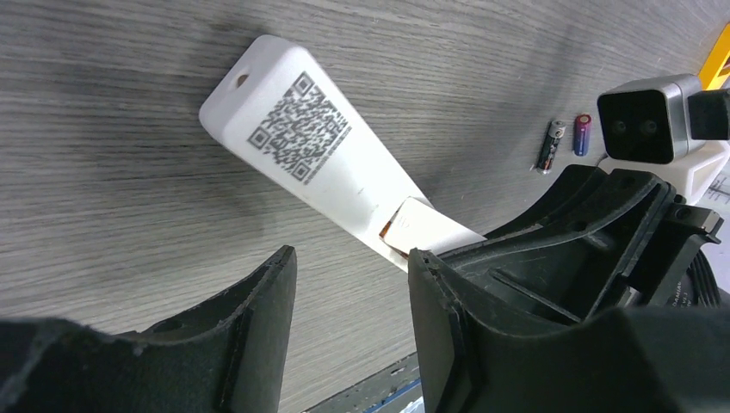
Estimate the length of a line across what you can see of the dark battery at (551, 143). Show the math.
Real size ≈ 4.1 cm
Opposite edges: (540, 172), (560, 121)
Size in pixels = √((560 - 540)² + (172 - 121)²) = 55 px
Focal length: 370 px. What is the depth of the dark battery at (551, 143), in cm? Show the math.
Depth = focal length · real size / size in pixels = 370 · 4.1 / 55 = 27.6 cm
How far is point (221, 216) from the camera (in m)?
0.138
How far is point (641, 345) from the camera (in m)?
0.033
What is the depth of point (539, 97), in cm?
23.5
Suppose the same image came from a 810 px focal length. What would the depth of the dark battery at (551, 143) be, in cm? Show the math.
Depth = focal length · real size / size in pixels = 810 · 4.1 / 55 = 60.4 cm
